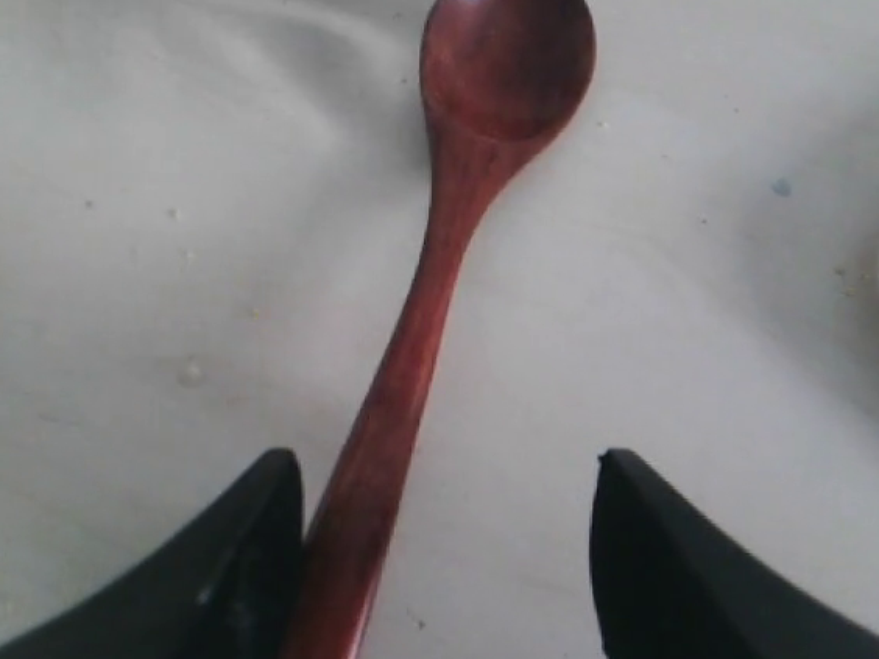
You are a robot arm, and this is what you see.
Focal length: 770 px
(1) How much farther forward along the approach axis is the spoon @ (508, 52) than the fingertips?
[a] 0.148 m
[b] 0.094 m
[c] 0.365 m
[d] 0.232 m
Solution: b
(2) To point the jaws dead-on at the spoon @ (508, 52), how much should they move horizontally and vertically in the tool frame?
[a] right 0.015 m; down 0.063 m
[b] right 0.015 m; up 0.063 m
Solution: b
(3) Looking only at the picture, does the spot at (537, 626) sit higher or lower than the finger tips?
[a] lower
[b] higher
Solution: a
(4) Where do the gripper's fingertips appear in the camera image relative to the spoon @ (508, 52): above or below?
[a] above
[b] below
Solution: b
